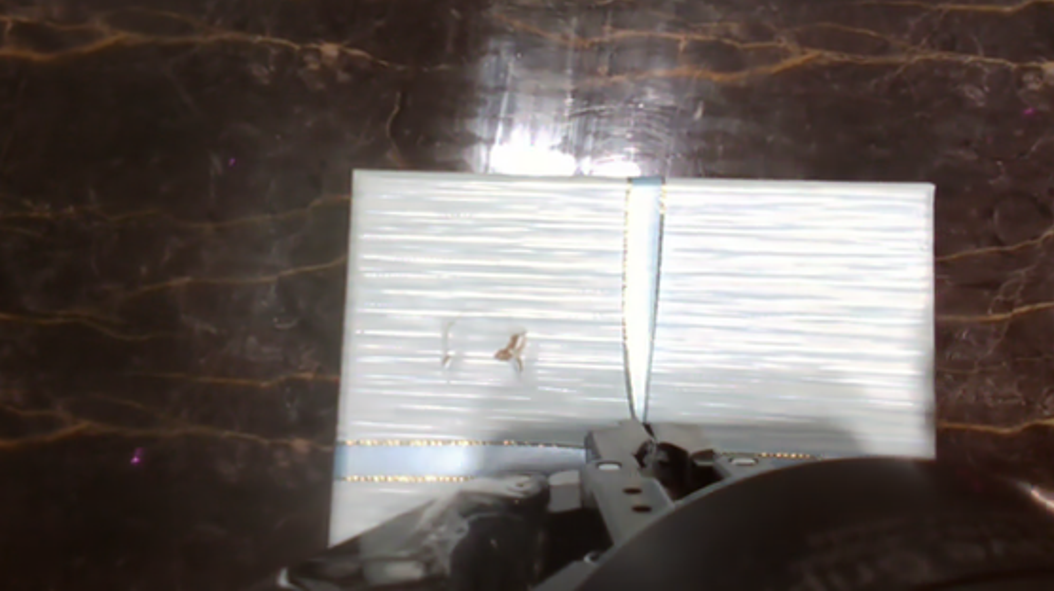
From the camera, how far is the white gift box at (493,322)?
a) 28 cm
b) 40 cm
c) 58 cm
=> a
